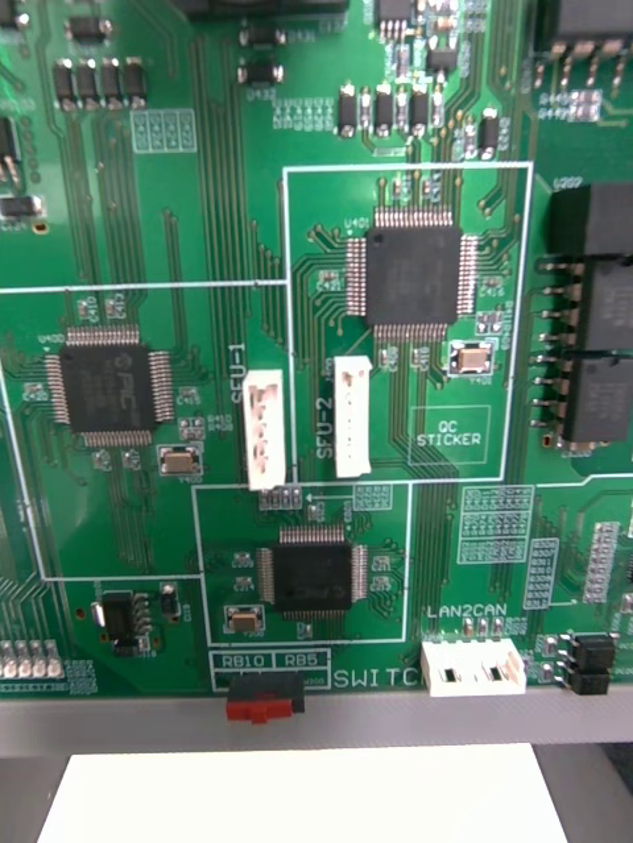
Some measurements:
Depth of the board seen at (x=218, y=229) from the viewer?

I'd estimate 5.3 centimeters.

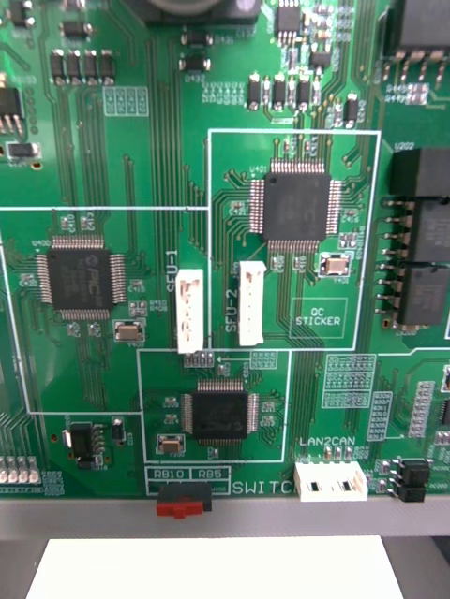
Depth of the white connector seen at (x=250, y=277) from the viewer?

I'd estimate 5.7 centimeters.

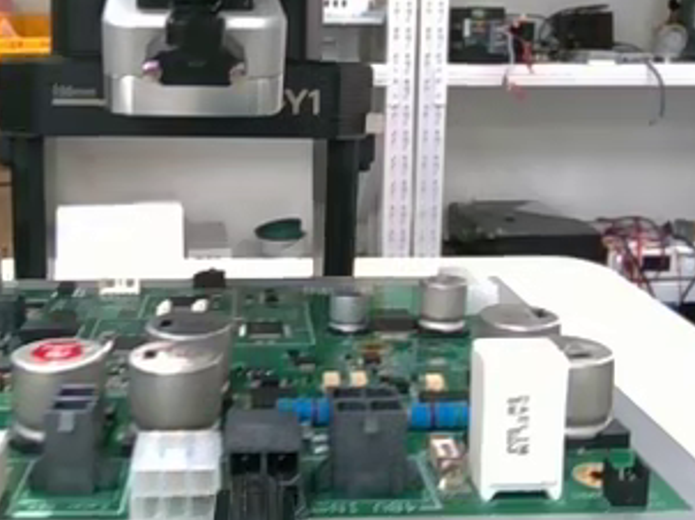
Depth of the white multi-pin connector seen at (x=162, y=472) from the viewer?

I'd estimate 14.9 centimeters.

